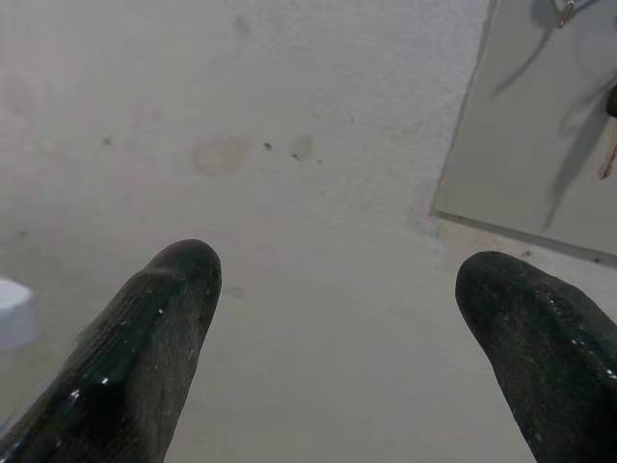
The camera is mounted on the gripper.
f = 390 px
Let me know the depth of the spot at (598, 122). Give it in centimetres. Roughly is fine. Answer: 30 cm.
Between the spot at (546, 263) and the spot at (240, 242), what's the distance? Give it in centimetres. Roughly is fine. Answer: 31 cm.
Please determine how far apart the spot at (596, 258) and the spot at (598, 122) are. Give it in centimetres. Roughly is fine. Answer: 11 cm.
